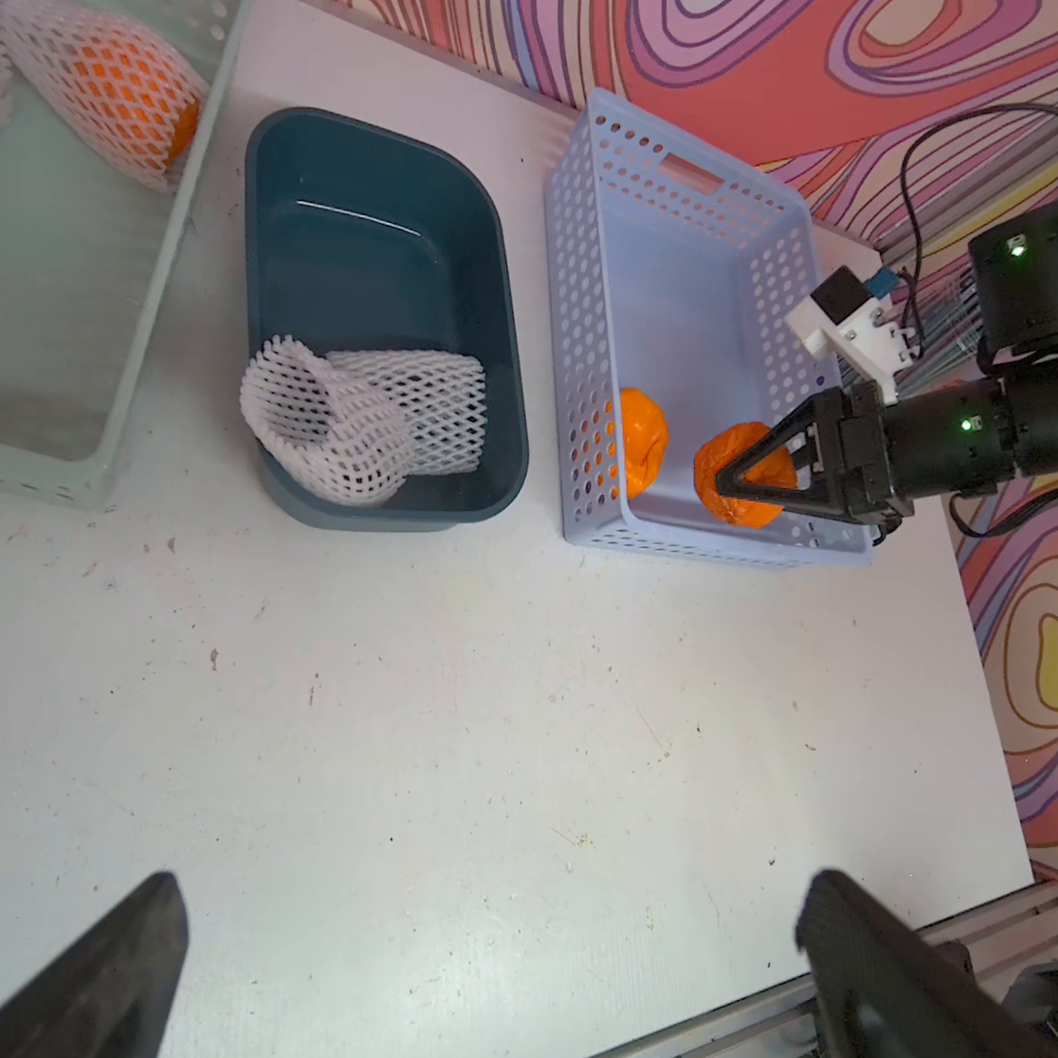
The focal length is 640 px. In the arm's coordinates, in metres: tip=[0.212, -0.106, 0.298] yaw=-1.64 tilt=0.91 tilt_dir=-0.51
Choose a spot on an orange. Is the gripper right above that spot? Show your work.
Orange: pixel (645, 424)
Going straight down, the gripper lands at: (233, 818)
Gap right in the picture ≈ 0.242 m
Gap up in the picture ≈ 0.247 m
Picture right, in the arm's axes = (cos(yaw), sin(yaw)) = (cos(-1.64), sin(-1.64)) = (-0.069, -0.998)
Picture up, in the arm's axes = (-sin(yaw), cos(yaw)) = (0.998, -0.069)
Move = gap right × picture right + gap up × picture up = 0.242 × (-0.069, -0.998) + 0.247 × (0.998, -0.069) = (0.230, -0.259) m
Goal = tip + move = (0.212, -0.106) + (0.230, -0.259) = (0.442, -0.365) m
Distance to move = √(0.230² + (-0.259)²) = 0.346 m
Lined up (within 0.02 m)? 0.346 ≥ 0.02, so no
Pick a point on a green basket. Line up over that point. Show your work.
Green basket: pixel (12, 249)
Going straight down, the gripper lands at: (233, 818)
Gap right in the picture ≈ -0.147 m
Gap up in the picture ≈ 0.273 m
Picture right, in the arm's axes = (cos(yaw), sin(yaw)) = (cos(-1.64), sin(-1.64)) = (-0.069, -0.998)
Picture up, in the arm's axes = (-sin(yaw), cos(yaw)) = (0.998, -0.069)
Move = gap right × picture right + gap up × picture up = -0.147 × (-0.069, -0.998) + 0.273 × (0.998, -0.069) = (0.283, 0.128) m
Goal = tip + move = (0.212, -0.106) + (0.283, 0.128) = (0.495, 0.022) m
Distance to move = √(0.283² + 0.128²) = 0.311 m
Lined up before moving (within 0.02 m)? 0.311 ≥ 0.02, so no
